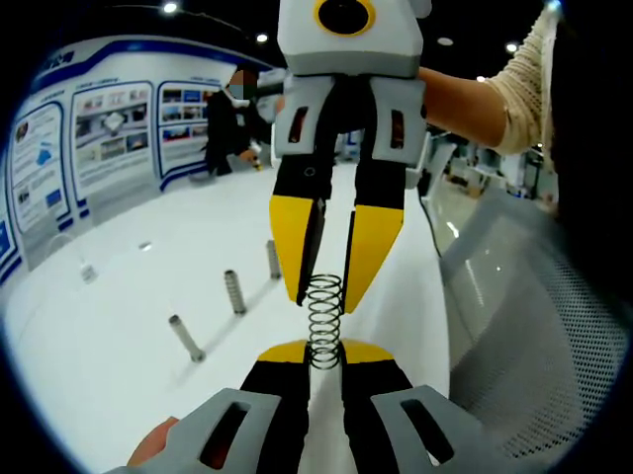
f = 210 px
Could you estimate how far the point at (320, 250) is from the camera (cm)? 36.2 centimeters
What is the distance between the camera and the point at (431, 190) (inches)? 40.4 inches
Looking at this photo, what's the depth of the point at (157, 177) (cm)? 165.0 centimeters
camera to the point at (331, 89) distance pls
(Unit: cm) 9.5 centimeters
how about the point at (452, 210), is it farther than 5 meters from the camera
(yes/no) no
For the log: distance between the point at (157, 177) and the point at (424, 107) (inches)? 95.9 inches
